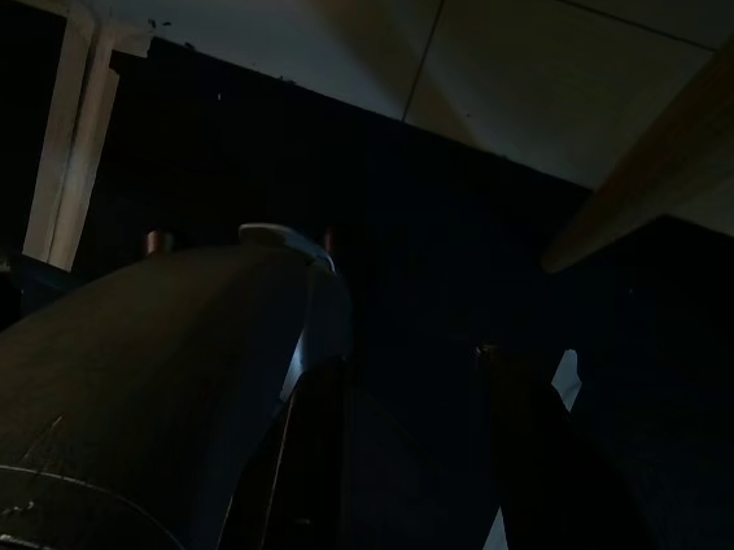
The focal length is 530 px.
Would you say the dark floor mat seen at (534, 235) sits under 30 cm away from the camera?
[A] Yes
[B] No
B
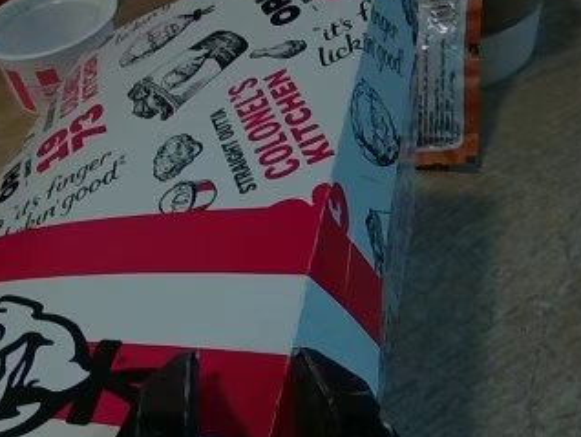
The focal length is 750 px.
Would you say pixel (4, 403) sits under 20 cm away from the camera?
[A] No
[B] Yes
B
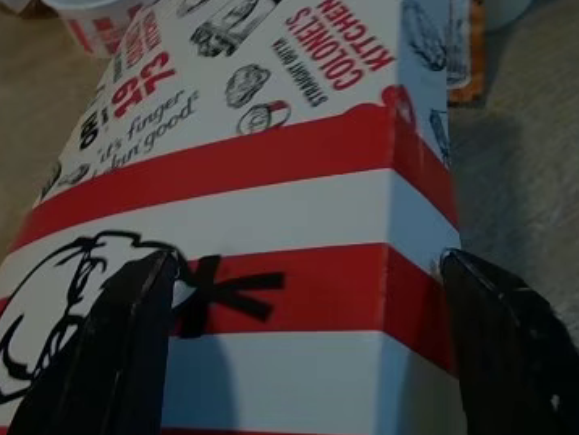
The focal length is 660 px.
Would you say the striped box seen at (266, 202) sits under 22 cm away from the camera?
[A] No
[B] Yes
B
